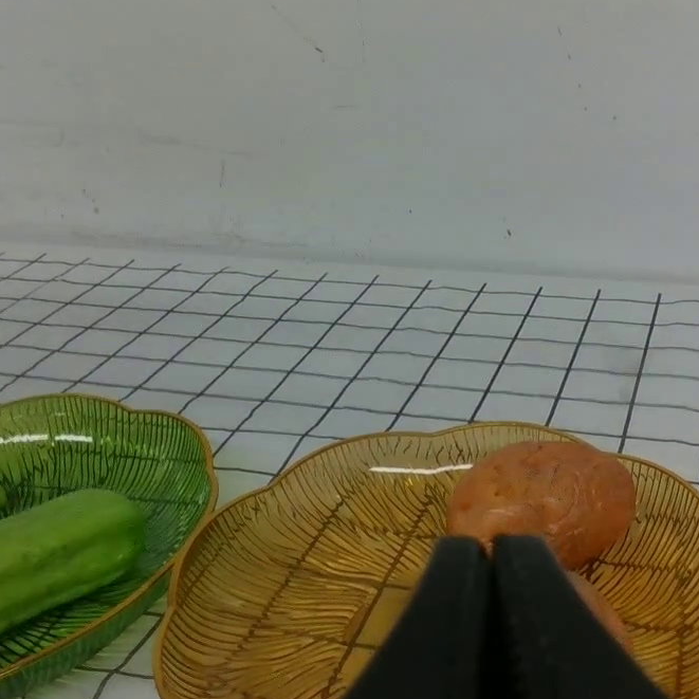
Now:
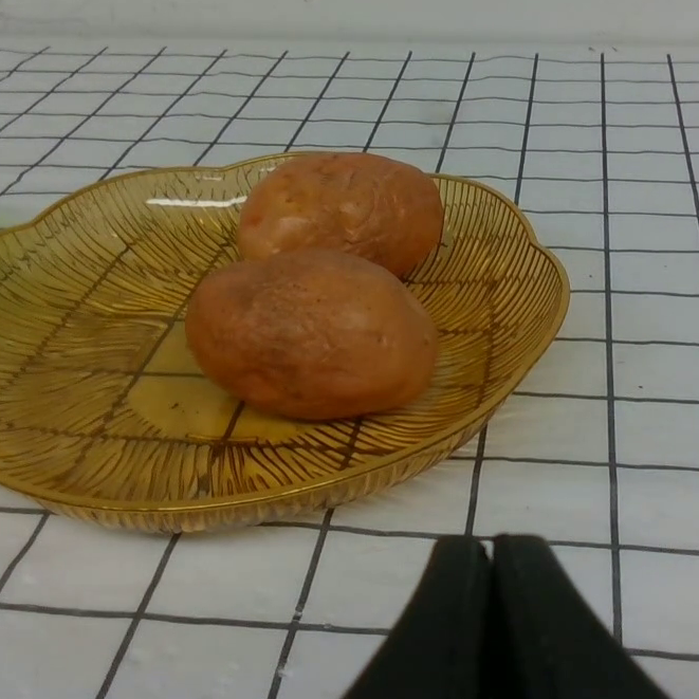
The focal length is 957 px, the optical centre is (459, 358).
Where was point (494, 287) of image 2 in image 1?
[685, 582]
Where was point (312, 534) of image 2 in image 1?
out of view
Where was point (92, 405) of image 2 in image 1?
[312, 678]
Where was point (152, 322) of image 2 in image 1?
[364, 586]
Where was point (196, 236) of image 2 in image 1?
[402, 492]
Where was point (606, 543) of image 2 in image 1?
out of view
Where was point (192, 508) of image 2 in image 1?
out of view
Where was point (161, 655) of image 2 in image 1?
out of view
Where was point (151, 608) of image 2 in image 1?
out of view
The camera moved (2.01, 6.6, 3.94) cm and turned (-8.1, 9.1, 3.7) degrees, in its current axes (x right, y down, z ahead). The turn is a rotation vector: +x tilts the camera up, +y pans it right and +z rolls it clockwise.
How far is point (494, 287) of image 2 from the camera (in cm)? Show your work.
Match in image 1: (685, 582)
Lens distortion: small
Corrected for the turn = (685, 582) rotated by (8.1, -9.1, -3.7) degrees = (535, 430)
Disparity in y = 430 − 287 = 143 px
Pixels from centre = 430 − 358 = 72 px
Depth = (focal length × move down − pixels from centre × move ahead) / disparity = (957 × 6.6 − 72 × 3.94) / 143 = (6316.2 − 283.68) / 143 = 6032.52 / 143 = 42.2 cm
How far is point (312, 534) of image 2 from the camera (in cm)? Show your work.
Match in image 1: out of view, so can't triangulate
Estimated depth ≈ 31.8 cm
